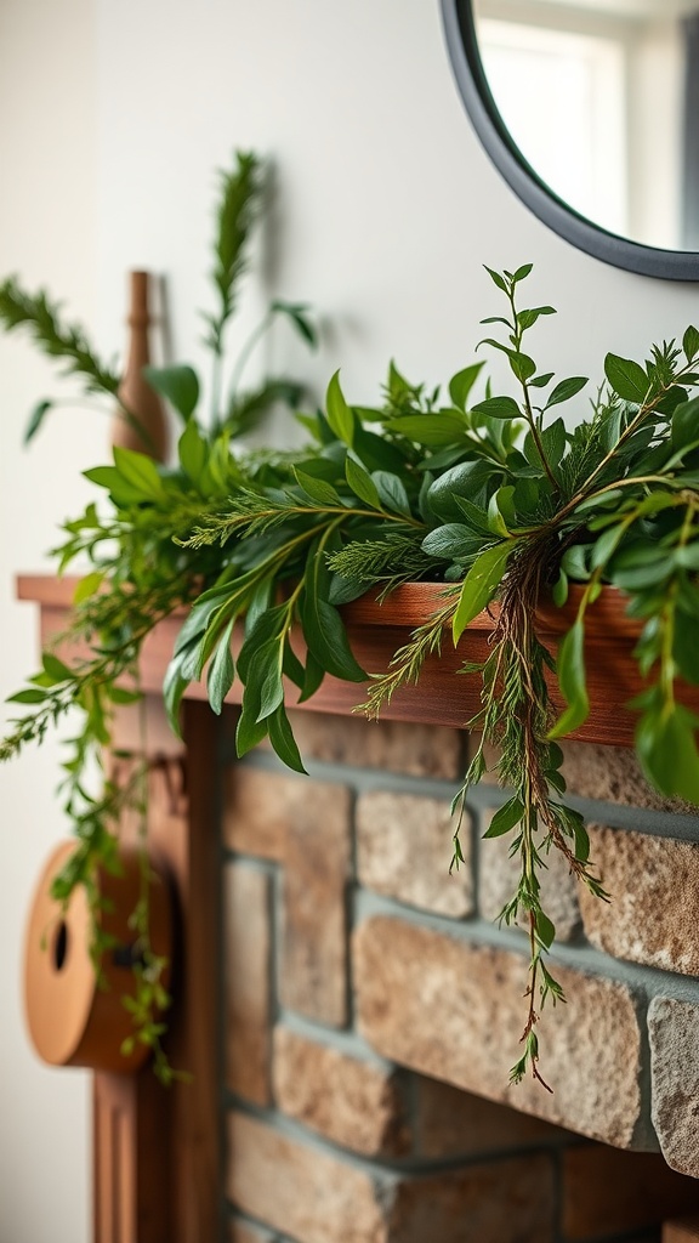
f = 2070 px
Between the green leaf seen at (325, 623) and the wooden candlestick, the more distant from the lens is the wooden candlestick.
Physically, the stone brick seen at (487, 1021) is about 0.34 m in length.
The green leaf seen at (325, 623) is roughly 0.04 m across.
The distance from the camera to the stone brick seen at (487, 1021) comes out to 2.24 m.
